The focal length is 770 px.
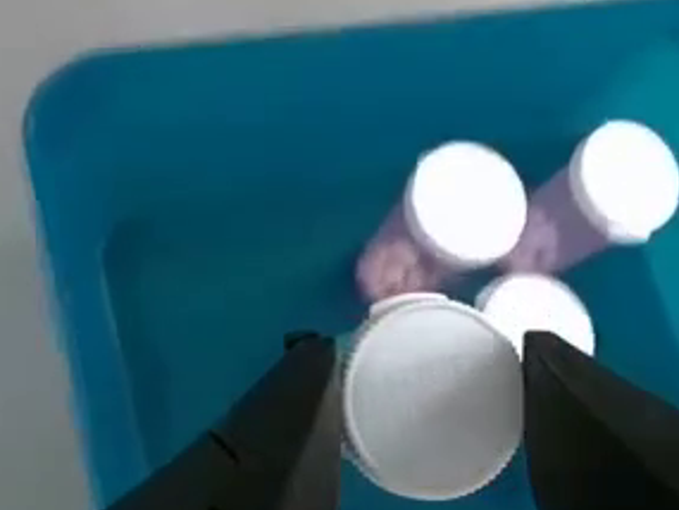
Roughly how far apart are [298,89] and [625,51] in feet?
0.331

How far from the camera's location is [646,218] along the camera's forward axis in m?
0.170

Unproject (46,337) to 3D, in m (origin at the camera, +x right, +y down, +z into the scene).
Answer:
(-0.071, 0.020, 0.192)

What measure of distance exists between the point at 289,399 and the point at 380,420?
0.070ft

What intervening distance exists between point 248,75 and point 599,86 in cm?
12.1

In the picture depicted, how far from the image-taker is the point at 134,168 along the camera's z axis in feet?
0.611

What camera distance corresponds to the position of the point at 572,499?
8.3cm

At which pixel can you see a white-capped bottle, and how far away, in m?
(430,394), 0.103 m

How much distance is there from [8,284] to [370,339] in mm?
124

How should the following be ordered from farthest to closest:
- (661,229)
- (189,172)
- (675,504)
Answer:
(661,229) > (189,172) > (675,504)

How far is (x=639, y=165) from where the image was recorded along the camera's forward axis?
0.565 feet

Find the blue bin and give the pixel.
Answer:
(94, 227)

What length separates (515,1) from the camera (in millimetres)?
256

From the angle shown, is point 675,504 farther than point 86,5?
No

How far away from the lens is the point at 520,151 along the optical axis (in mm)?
239

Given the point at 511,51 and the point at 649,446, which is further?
the point at 511,51

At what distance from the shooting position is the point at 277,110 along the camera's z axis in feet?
0.588

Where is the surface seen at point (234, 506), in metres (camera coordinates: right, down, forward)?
(-0.008, 0.020, 0.063)

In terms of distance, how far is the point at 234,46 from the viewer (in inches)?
5.96
